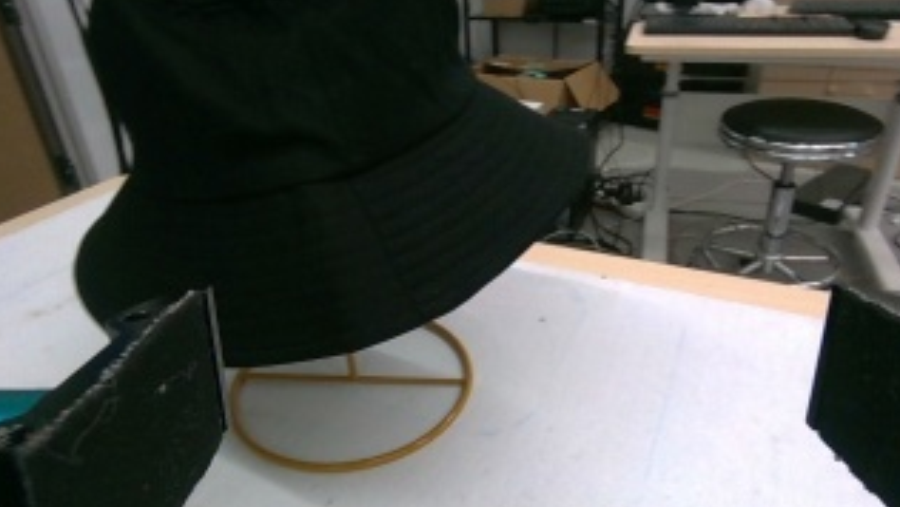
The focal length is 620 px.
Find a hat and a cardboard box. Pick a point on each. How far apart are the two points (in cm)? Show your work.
Hat: pixel (346, 183), depth ≈ 23.0 cm
Cardboard box: pixel (548, 84), depth ≈ 252.9 cm
Offset across the image ≈ 88.0 cm
Depth offset = 252.9 − 23.0 = 229.9 cm
Distance = √(offset across the image² + depth offset²) = √(88.0² + 229.9²) = 246.2 cm
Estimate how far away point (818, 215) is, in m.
1.84
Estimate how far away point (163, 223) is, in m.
0.25
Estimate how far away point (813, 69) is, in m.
1.95
